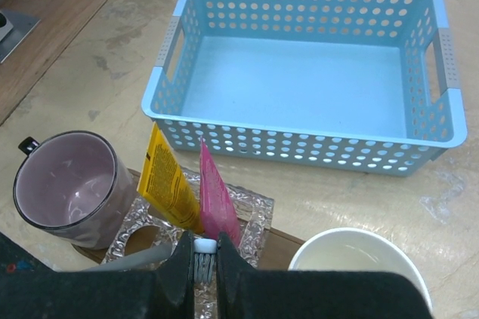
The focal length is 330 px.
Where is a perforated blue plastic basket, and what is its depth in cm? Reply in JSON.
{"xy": [292, 80], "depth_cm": 42.4}
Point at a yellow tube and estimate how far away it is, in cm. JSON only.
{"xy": [165, 190], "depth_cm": 21.2}
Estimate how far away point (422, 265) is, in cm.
30.8
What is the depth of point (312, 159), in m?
0.347
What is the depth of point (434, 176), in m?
0.347
